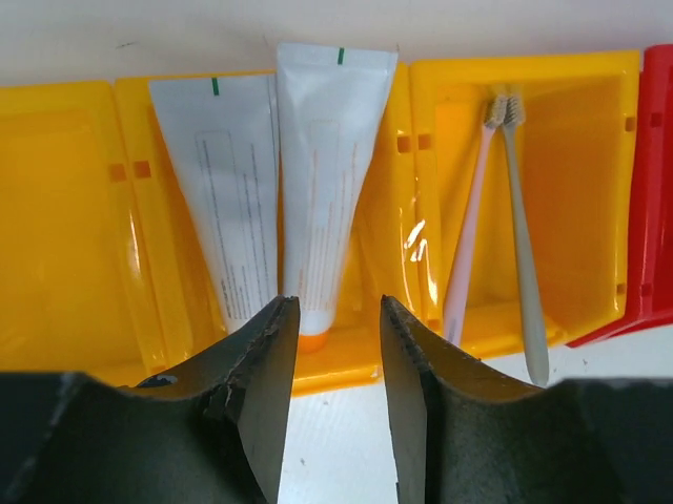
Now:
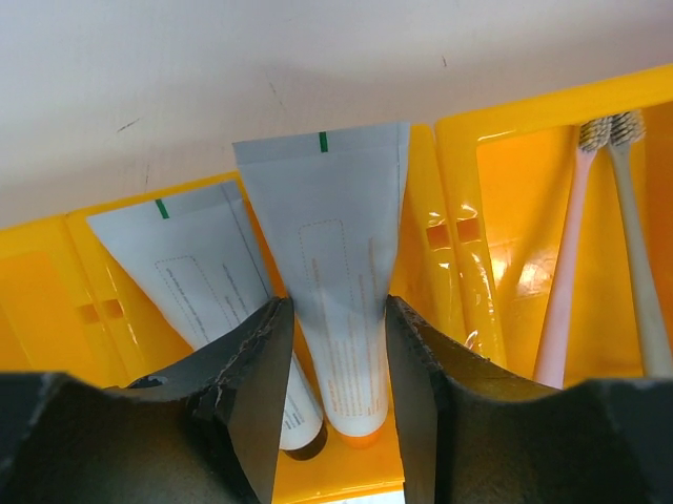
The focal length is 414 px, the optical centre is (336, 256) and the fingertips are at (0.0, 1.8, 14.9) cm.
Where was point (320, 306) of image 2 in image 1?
[311, 190]
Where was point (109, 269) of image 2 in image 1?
[147, 133]
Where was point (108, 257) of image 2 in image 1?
[151, 122]
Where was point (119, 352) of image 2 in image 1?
[140, 209]
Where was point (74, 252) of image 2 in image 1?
[117, 114]
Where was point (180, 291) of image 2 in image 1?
[207, 162]
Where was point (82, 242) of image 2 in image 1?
[125, 106]
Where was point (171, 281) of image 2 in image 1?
[203, 152]
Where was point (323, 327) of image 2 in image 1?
[310, 210]
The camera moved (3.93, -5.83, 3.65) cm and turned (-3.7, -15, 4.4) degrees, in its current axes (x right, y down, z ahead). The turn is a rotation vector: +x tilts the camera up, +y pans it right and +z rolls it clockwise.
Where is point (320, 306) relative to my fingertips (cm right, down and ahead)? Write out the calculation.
Same point in image 1: (311, 190)
Lens distortion: small
With the camera's turn undone = (311, 190) rotated by (3.7, 15, -4.4) degrees = (415, 159)
Parallax in y = 159 - 306 = -147 px
Pixels from centre = 159 - 256 = -97 px
Depth = (focal length * move down - pixels from centre * move ahead) / parallax = (414 * (-5.83) - (-97) * 3.65) / (-147) = (-2413.62 - (-354.05)) / (-147) = -2059.57 / (-147) = 14.0 cm
Right of the camera = (x - centre x) * depth / focal length = (320 - 336) * 14.0 / 414 = -0.5 cm
Down from the camera = (y - centre y) * depth / focal length = (306 - 256) * 14.0 / 414 = 1.7 cm
Offset = (right, down, depth) - fingertips = (-0.5, 1.7, 14.0) - (0.0, 1.8, 14.9) = (-0.5, -0.1, -0.9) cm
Between the fingers? yes
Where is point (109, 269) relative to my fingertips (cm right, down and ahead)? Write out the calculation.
Same point in image 1: (147, 133)
Lens distortion: small
With the camera's turn undone = (147, 133) rotated by (3.7, 15, -4.4) degrees = (255, 125)
Parallax in x = 255 - 109 = 146 px
Pixels from centre = 255 - 336 = -81 px
Depth = (focal length * move right - pixels from centre * move ahead) / parallax = (414 * 3.93 - (-81) * 3.65) / 146 = (1627.02 - (-295.65)) / 146 = 1922.67 / 146 = 13.2 cm
Right of the camera = (x - centre x) * depth / focal length = (109 - 336) * 13.2 / 414 = -7.2 cm
Down from the camera = (y - centre y) * depth / focal length = (269 - 256) * 13.2 / 414 = 0.4 cm
Offset = (right, down, depth) - fingertips = (-7.2, 0.4, 13.2) - (0.0, 1.8, 14.9) = (-7.2, -1.4, -1.7) cm
Between the fingers? no
